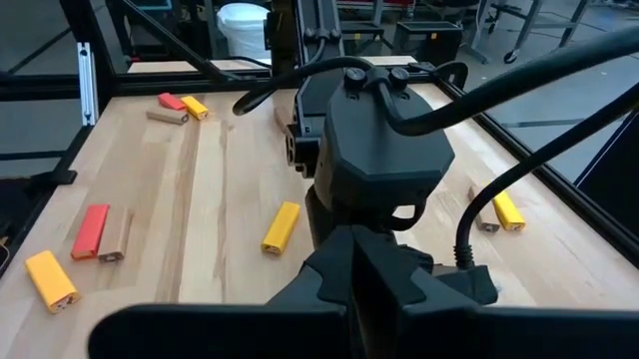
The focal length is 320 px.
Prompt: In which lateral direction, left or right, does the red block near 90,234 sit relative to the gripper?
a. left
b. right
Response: a. left

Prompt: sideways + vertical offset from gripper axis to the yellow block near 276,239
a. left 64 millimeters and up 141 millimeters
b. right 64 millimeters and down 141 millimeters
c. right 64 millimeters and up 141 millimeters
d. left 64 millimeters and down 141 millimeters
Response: d. left 64 millimeters and down 141 millimeters

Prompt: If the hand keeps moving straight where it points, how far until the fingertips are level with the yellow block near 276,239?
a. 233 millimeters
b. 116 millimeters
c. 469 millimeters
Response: a. 233 millimeters

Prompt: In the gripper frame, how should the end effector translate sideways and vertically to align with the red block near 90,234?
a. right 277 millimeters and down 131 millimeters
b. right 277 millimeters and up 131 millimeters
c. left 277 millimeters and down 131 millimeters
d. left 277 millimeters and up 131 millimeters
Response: c. left 277 millimeters and down 131 millimeters

